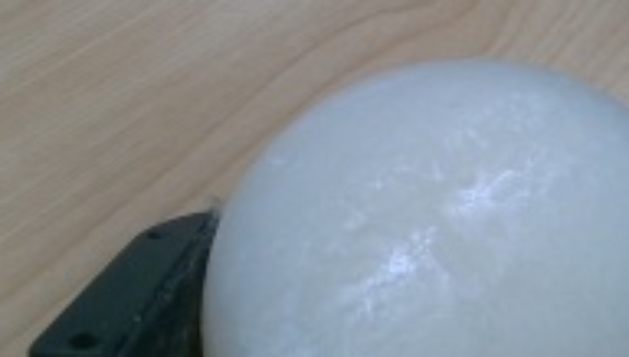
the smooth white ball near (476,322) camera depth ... 0.067m.
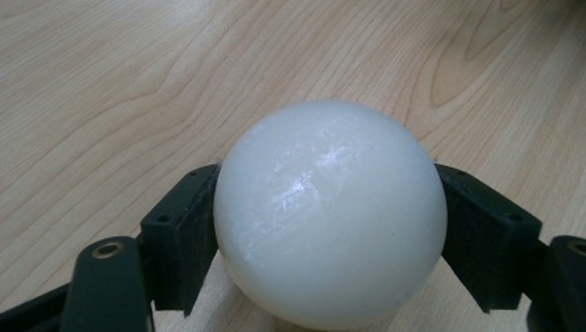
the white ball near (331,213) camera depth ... 0.068m.
